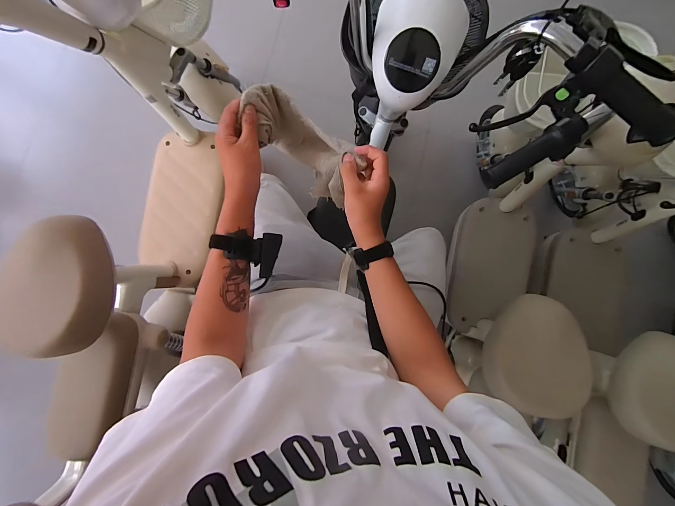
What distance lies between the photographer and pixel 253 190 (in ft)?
1.472

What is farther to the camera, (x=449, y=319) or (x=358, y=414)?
(x=449, y=319)

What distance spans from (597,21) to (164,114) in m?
0.921

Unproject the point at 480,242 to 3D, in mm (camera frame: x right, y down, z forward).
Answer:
(543, -41, 1123)

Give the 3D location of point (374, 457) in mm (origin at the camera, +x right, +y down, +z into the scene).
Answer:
(29, 162, 233)

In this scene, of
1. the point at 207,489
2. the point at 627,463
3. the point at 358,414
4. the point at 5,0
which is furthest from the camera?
the point at 627,463

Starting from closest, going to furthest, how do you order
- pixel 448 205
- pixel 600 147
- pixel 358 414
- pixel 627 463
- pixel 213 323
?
pixel 358 414
pixel 213 323
pixel 600 147
pixel 627 463
pixel 448 205

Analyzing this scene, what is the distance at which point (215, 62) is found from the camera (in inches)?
39.59

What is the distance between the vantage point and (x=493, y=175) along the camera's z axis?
0.464 m

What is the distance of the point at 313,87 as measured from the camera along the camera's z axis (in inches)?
56.63

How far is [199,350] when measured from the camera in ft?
1.209

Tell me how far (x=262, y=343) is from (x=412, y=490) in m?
0.272

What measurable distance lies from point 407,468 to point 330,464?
0.063m

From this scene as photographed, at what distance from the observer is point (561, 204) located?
1.390 meters

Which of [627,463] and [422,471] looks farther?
[627,463]

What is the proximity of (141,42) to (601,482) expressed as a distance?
67.41 inches

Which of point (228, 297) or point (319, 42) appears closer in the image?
point (228, 297)

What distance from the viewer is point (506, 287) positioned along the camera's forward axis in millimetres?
1080

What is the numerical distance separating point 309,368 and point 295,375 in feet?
0.086

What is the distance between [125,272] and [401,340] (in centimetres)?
70.7

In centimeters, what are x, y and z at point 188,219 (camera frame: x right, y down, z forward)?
(-48.4, -10.7, 95.4)

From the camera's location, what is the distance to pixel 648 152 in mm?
552

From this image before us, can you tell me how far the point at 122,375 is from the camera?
2.270 feet
